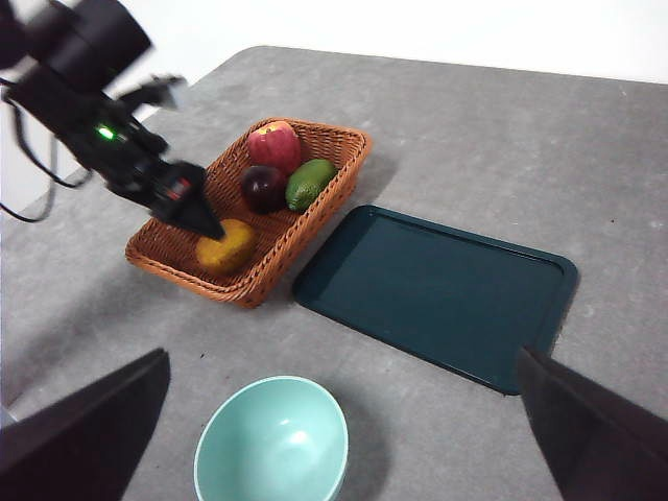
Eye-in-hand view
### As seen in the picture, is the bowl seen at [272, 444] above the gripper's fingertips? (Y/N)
N

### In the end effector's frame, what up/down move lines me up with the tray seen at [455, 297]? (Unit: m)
down 0.146 meters

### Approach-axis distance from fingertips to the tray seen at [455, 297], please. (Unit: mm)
321 millimeters

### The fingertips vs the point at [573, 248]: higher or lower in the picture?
lower

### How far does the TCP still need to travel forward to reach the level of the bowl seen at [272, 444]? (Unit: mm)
214 millimeters

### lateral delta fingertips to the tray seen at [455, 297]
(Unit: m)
right 0.114 meters

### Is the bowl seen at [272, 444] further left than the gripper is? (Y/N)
Y

